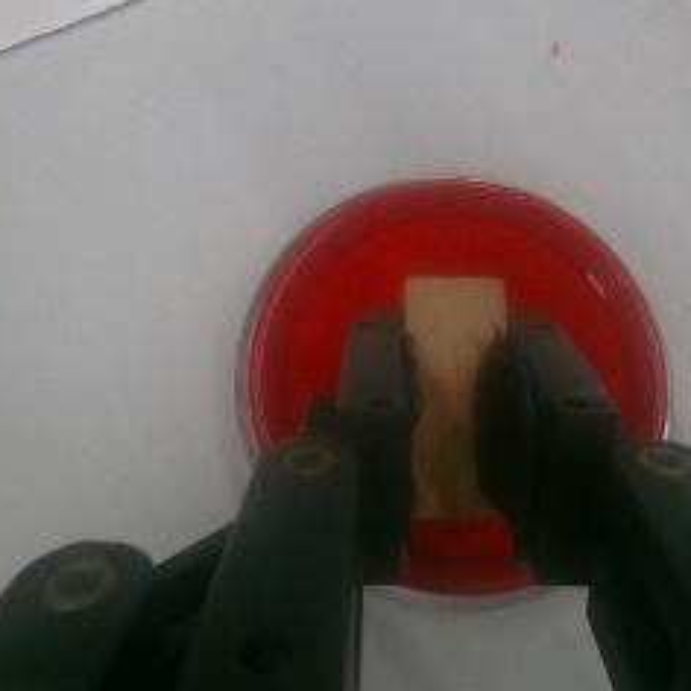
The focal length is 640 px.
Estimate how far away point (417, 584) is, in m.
0.105
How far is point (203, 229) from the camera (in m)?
0.131
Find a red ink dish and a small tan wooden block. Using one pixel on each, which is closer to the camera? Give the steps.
Red ink dish: at (455, 226), depth ≈ 12.3 cm
Small tan wooden block: at (452, 305), depth ≈ 9.6 cm
Comparison: 9.6 < 12.3
Closer to the camera: small tan wooden block
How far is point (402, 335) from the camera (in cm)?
9.3
